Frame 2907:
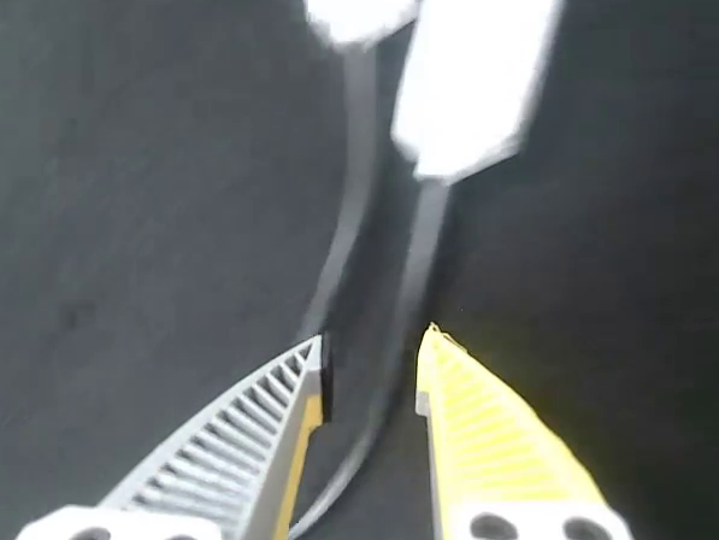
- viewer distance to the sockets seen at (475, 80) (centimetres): 14.9
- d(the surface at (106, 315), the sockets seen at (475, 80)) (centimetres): 14.0
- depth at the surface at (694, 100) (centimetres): 14.9
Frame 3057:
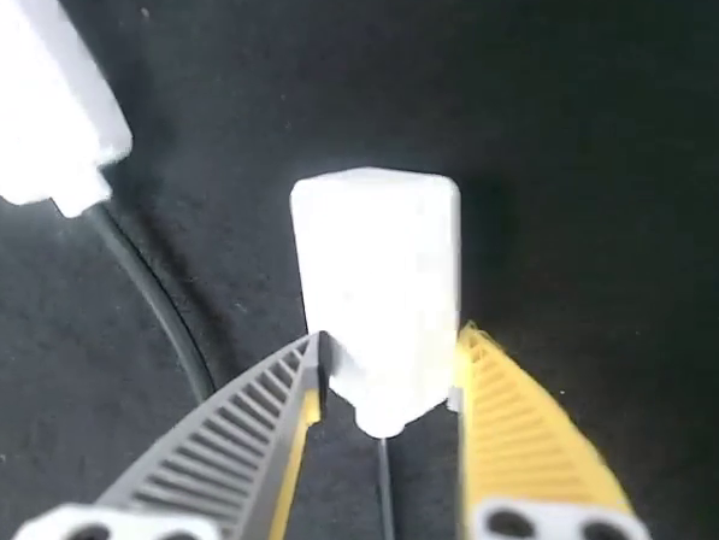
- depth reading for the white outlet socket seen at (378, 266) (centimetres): 11.8
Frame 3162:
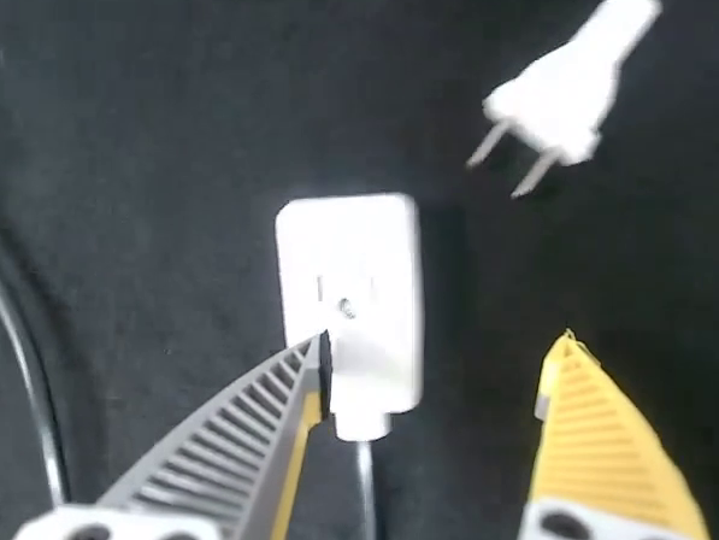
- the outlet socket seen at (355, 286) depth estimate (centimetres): 12.3
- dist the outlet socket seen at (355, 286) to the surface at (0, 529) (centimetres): 13.9
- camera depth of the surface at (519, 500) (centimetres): 14.3
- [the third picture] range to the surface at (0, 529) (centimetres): 16.6
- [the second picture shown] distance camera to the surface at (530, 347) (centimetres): 15.1
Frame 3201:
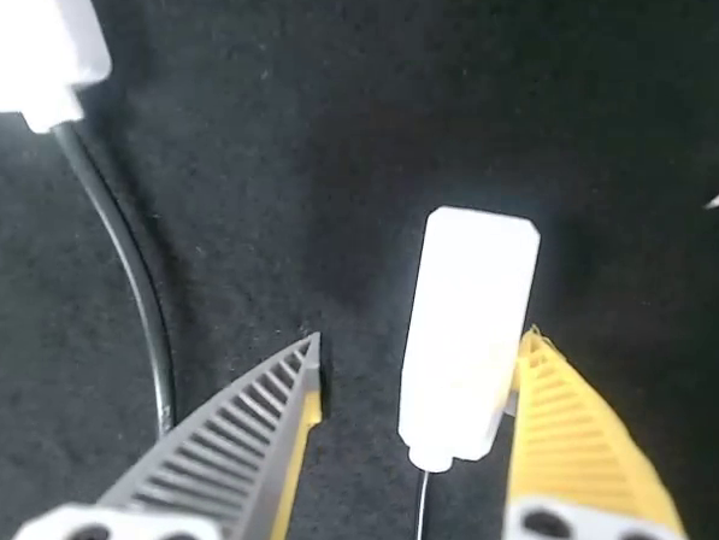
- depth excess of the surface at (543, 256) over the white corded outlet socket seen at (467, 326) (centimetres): 2.1
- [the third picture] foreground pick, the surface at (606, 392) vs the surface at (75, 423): surface at (606, 392)
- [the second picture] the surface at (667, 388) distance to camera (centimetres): 14.9
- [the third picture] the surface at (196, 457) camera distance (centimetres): 8.9
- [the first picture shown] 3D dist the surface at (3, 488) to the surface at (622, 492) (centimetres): 19.1
